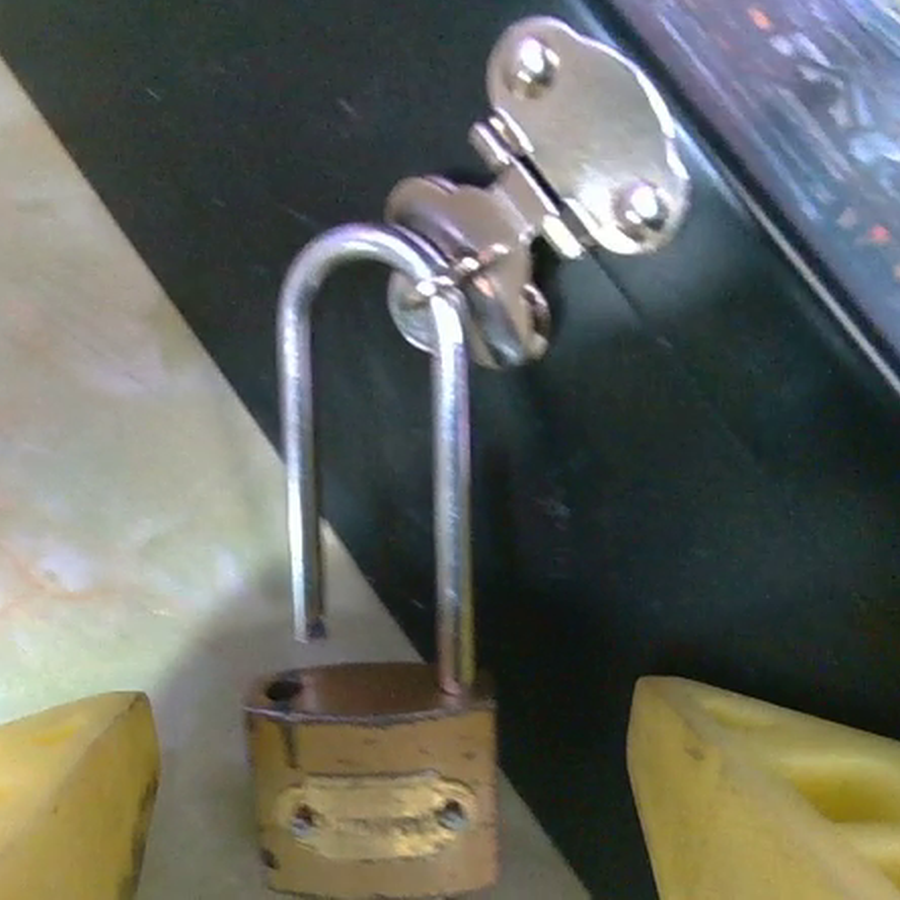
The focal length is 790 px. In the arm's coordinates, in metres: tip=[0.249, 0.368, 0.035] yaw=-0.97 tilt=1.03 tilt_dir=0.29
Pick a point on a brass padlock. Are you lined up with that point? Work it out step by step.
Brass padlock: at (373, 789)
Spot straight below the gripper: (393, 724)
Gap right in the image ≈ -0.004 m
Gap up in the image ≈ -0.007 m
Image right, in the arm's axes = (cos(yaw), sin(yaw)) = (cos(-0.97), sin(-0.97)) = (0.565, -0.825)
Image up, in the arm's axes = (-sin(yaw), cos(yaw)) = (0.825, 0.565)
Move = gap right × image right + gap up × image up = -0.004 × (0.565, -0.825) + (-0.007) × (0.825, 0.565) = (-0.008, -0.001) m
Target = tip + move = (0.249, 0.368) + (-0.008, -0.001) = (0.241, 0.367) m
Length of the move = √((-0.008)² + (-0.001)²) = 0.008 m
Lined up (within 0.02 m)? 0.008 < 0.02, so yes
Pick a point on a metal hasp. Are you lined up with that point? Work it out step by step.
Metal hasp: at (566, 142)
Spot straight below the gripper: (393, 724)
Gap right in the image ≈ -0.003 m
Gap up in the image ≈ 0.048 m
Image right, in the arm's axes = (cos(yaw), sin(yaw)) = (cos(-0.97), sin(-0.97)) = (0.565, -0.825)
Image up, in the arm's axes = (-sin(yaw), cos(yaw)) = (0.825, 0.565)
Move = gap right × image right + gap up × image up = -0.003 × (0.565, -0.825) + 0.048 × (0.825, 0.565) = (0.038, 0.030) m
Target = tip + move = (0.249, 0.368) + (0.038, 0.030) = (0.287, 0.398) m
Length of the move = √(0.038² + 0.030²) = 0.048 m
Lined up (within 0.02 m)? 0.048 ≥ 0.02, so no
